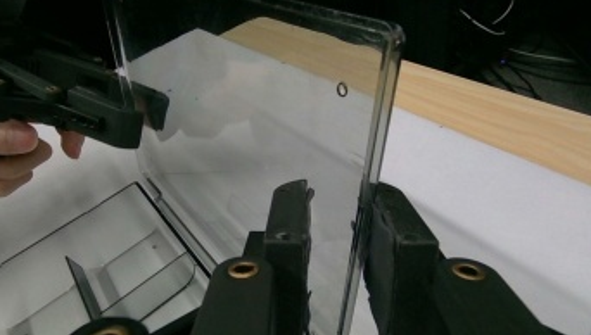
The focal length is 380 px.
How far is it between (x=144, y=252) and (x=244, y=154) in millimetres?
160

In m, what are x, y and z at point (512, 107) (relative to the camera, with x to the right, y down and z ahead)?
(0.189, -0.052, 0.327)

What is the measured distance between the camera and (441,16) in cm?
117.2

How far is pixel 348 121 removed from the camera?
83 mm

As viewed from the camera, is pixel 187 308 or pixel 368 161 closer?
pixel 368 161

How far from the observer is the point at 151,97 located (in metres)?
0.201

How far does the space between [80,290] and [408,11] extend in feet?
4.207

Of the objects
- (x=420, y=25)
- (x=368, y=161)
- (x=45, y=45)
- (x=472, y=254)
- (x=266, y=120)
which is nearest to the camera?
(x=368, y=161)

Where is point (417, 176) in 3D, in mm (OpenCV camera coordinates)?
(85, 7, 261)

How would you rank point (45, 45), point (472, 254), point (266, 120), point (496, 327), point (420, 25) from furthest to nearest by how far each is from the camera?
point (420, 25), point (45, 45), point (472, 254), point (266, 120), point (496, 327)

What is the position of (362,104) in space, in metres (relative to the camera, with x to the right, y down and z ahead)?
(0.014, -0.013, 0.079)

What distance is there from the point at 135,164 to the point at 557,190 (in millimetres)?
325

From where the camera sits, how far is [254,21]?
0.329 ft

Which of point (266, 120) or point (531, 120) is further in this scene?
point (531, 120)

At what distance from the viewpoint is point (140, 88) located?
0.207m

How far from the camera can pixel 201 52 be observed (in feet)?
0.481

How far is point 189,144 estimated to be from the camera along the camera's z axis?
185 mm

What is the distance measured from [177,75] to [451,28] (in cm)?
123.2

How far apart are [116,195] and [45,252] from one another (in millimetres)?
52

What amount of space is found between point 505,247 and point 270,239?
18.6cm

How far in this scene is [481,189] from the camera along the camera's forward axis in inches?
9.54

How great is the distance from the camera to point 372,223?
8.6cm

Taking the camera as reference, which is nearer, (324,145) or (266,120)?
(324,145)
